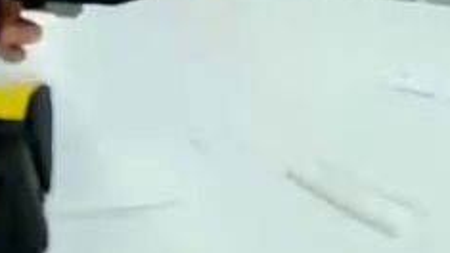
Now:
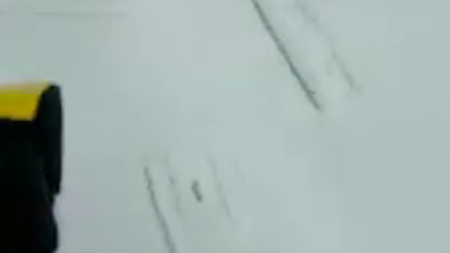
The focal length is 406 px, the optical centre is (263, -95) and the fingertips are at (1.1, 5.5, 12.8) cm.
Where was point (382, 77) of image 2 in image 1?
[435, 195]
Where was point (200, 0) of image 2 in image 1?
[241, 188]
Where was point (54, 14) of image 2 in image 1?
[105, 220]
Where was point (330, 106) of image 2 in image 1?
[402, 232]
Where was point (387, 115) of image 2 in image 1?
out of view
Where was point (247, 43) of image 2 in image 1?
[297, 208]
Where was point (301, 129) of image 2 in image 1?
out of view
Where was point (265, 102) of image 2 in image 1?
[341, 247]
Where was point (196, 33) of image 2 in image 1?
[250, 213]
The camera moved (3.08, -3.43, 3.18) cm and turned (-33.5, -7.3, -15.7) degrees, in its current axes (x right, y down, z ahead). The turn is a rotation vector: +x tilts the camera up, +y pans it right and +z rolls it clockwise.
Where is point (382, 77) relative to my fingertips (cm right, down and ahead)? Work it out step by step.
In image 1: (435, 195)
Lens distortion: too large to triangulate
Depth by eye ≈ 25.6 cm
Right of the camera ≈ 8.2 cm
Down from the camera ≈ 12.0 cm
Offset = (right, down, depth) − fingertips = (8.2, 12.0, 25.6) − (1.1, 5.5, 12.8) = (7.1, 6.5, 12.8) cm
Would closing now pinch that exact spot? no
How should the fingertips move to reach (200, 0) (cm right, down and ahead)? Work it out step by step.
In image 1: (241, 188)
Lens distortion: too large to triangulate
Depth by eye ≈ 27.2 cm
Right of the camera ≈ -4.4 cm
Down from the camera ≈ 6.6 cm
Offset = (right, down, depth) − fingertips = (-4.4, 6.6, 27.2) − (1.1, 5.5, 12.8) = (-5.5, 1.1, 14.4) cm
Would closing now pinch that exact spot? no
